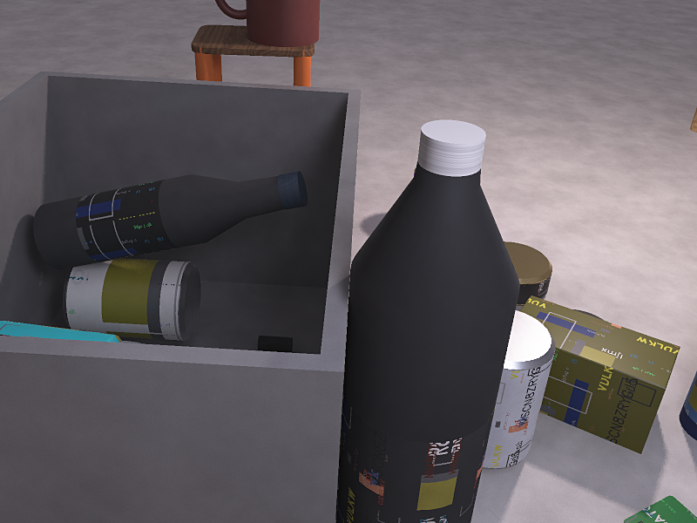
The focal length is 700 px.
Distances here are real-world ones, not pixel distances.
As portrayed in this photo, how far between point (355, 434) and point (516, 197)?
2.152ft

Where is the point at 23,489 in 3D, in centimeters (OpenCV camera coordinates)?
(-16.9, 11.8, 36.6)

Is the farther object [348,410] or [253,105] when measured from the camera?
[253,105]

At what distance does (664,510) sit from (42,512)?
435 mm

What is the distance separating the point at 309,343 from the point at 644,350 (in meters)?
0.30

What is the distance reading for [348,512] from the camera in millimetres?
430

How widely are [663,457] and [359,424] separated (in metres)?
0.33

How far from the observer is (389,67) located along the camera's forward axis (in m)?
1.48

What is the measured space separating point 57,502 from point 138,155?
39.5 centimetres

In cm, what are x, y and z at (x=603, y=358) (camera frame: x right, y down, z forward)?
(20.6, 7.9, 57.0)

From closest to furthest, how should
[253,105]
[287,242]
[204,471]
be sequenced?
[204,471]
[253,105]
[287,242]

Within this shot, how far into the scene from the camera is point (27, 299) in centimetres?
63.4

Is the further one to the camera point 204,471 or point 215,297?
point 215,297

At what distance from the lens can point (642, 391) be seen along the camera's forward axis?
554 millimetres

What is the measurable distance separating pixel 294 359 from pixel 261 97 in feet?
1.27

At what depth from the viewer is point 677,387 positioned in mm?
655

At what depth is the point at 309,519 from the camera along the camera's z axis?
1.217ft

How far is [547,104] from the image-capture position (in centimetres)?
132.9

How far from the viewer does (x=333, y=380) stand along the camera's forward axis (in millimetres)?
320

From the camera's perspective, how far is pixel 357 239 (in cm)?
86.1

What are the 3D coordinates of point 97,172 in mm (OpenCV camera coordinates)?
(-249, -89, 699)

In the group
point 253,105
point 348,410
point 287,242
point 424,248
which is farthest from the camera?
point 287,242
